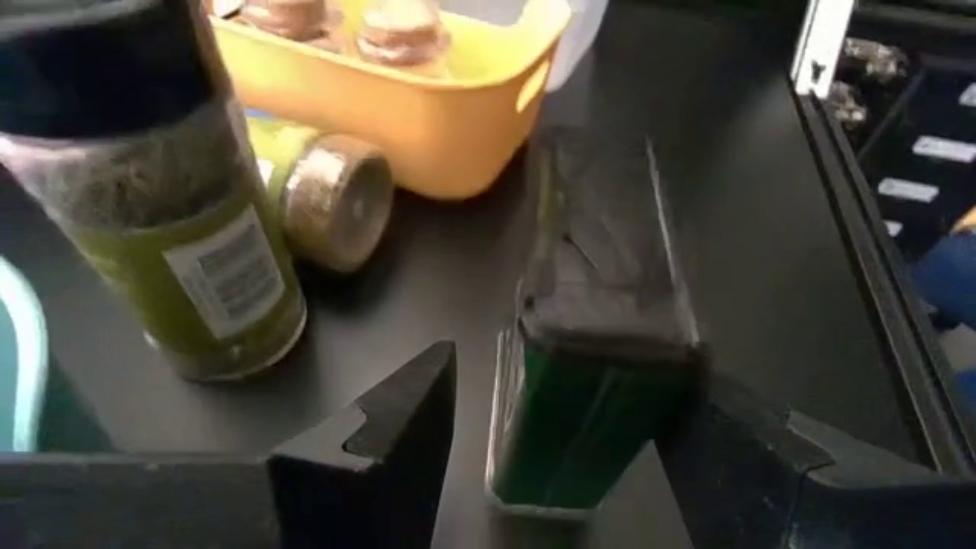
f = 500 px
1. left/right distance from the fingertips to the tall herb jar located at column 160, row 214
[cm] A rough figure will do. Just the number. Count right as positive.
-8
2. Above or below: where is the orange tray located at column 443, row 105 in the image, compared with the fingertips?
Above.
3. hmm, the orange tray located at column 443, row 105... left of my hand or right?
left
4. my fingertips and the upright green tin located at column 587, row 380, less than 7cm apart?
Yes.
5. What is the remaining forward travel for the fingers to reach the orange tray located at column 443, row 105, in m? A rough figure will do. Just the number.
0.08
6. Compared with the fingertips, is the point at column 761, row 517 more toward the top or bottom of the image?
Bottom.
